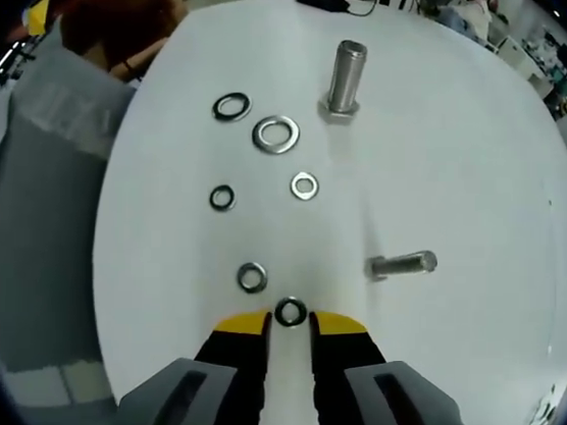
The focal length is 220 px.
Find the distance between pixel 212,210 and the camera. Answer: 14.4 centimeters
Depth estimate for pixel 233,283, please. Answer: 12.9 centimeters
Depth to pixel 443,119, please. Answer: 16.4 centimeters
If you stretched a string from pixel 167,136 straight to pixel 186,346, how long would it be? Answer: 17.2 centimeters
Please tell me whether pixel 127,324 or pixel 152,94 is farther from the camera. Answer: Pixel 152,94
In this image, is pixel 186,346 over 20 centimeters away from the camera? Answer: No
